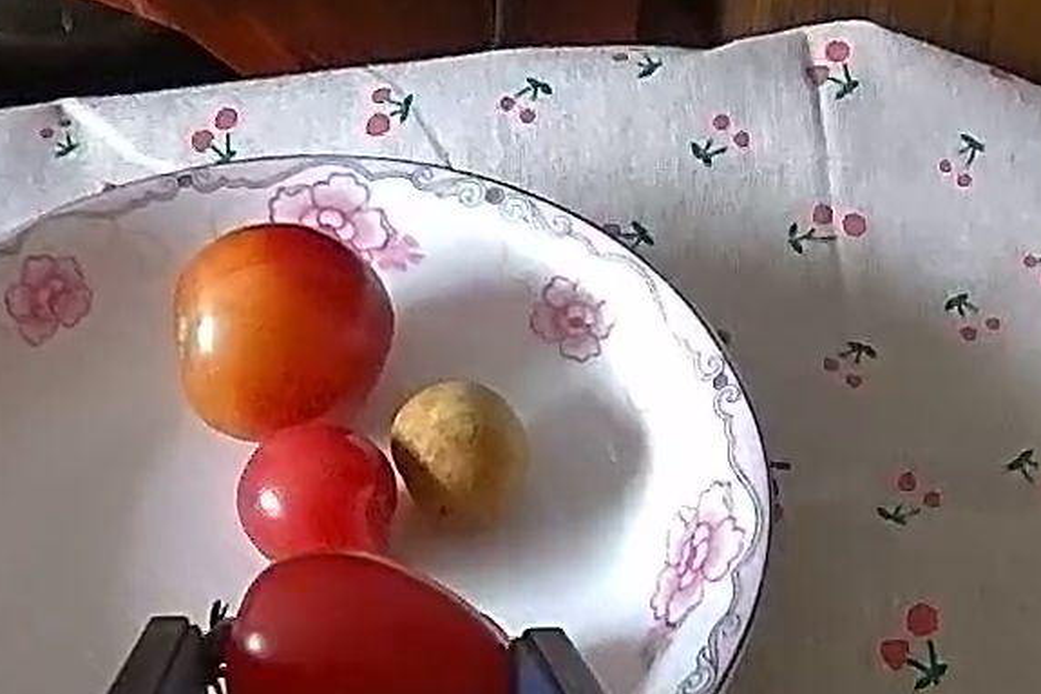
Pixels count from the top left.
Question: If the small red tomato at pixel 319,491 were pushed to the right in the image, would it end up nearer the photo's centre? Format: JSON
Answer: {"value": "yes"}

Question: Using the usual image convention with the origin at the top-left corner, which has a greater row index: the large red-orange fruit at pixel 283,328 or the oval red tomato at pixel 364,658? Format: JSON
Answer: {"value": "the oval red tomato"}

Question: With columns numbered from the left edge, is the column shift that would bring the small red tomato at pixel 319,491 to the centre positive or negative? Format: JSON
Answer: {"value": "positive"}

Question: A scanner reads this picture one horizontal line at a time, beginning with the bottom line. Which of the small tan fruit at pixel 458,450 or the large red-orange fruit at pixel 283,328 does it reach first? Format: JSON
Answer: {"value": "the small tan fruit"}

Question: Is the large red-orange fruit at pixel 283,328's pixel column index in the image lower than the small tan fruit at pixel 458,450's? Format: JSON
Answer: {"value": "yes"}

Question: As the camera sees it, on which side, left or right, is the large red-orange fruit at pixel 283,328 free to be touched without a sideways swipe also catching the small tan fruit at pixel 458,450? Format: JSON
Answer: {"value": "left"}

